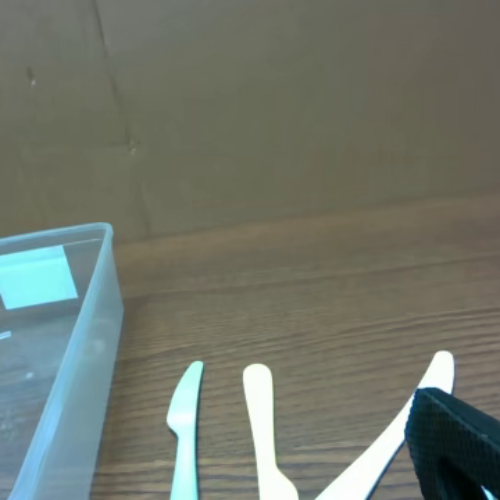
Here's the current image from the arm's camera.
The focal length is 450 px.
If you traced a finger across the picture starting from its right side, would it hit the pale blue-white knife at (186, 424) after the cream knife at (264, 424)?
=> yes
Suppose a pointer is wrongly resting on the pale blue-white knife at (186, 424) instead of the cream knife at (264, 424). To fix it, should it slide right or left in the picture?
=> right
